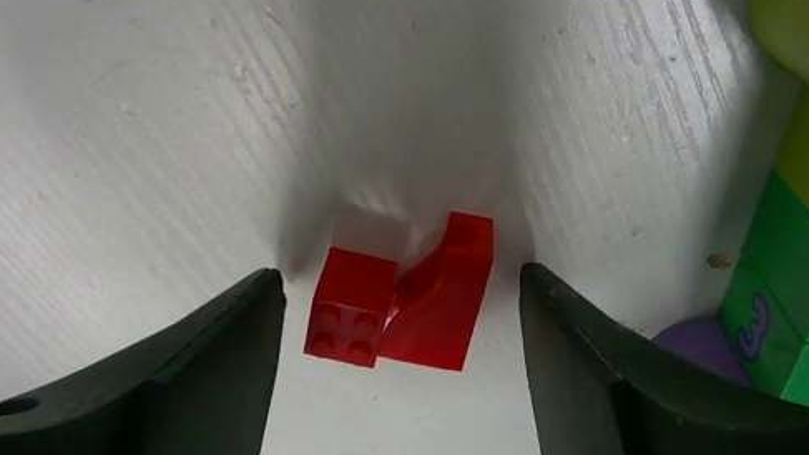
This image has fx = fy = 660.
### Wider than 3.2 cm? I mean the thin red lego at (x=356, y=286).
no

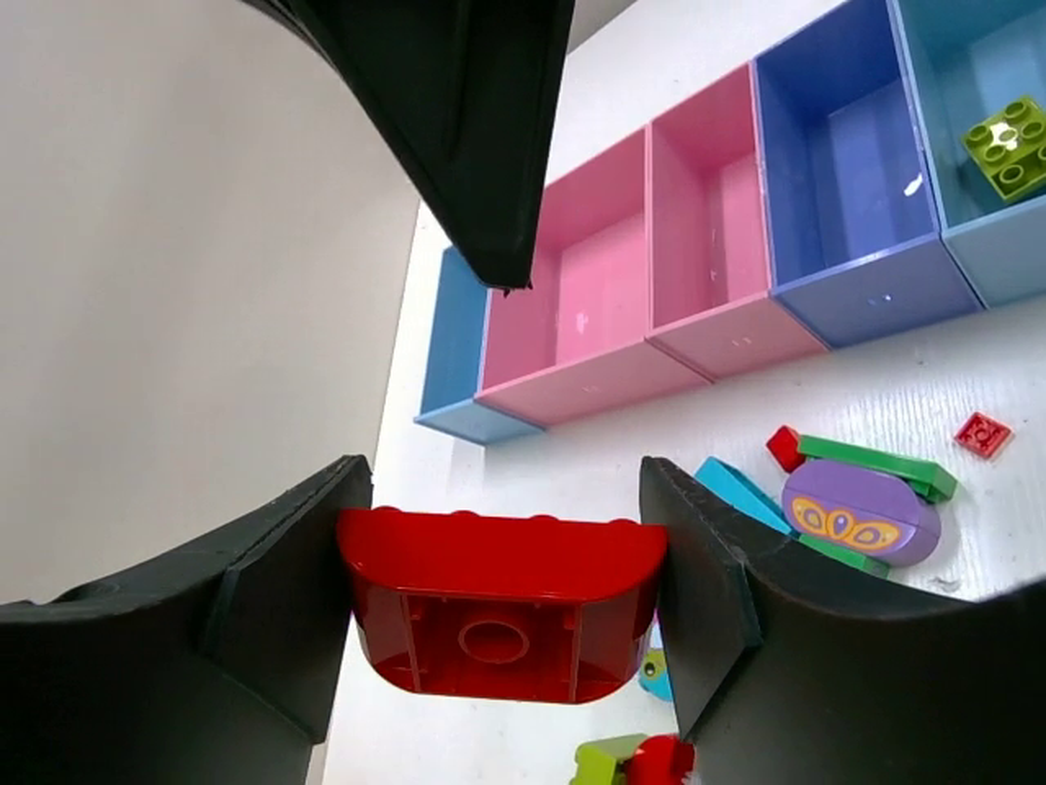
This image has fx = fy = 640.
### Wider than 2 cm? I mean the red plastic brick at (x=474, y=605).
yes

